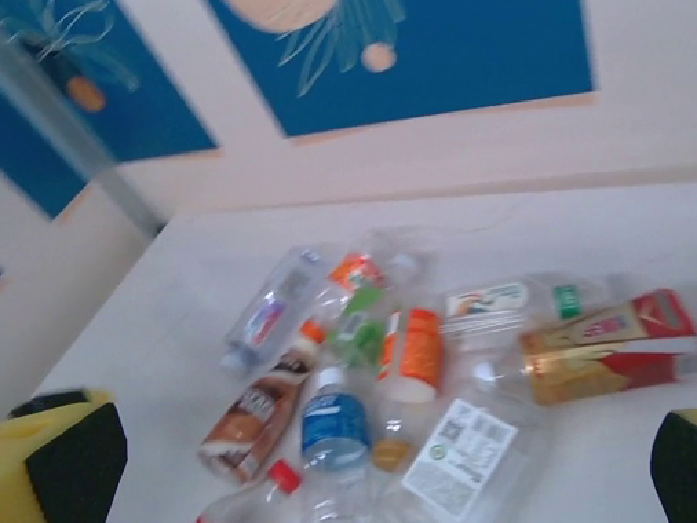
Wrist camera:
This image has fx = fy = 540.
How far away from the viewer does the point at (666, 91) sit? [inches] 20.6 in.
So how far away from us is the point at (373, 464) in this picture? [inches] 19.3 in.
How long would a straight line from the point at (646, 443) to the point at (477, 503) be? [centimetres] 14.9 cm.
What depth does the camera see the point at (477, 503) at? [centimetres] 40.2 cm.
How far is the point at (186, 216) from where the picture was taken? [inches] 39.6 in.
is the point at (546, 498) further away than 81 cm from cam No.
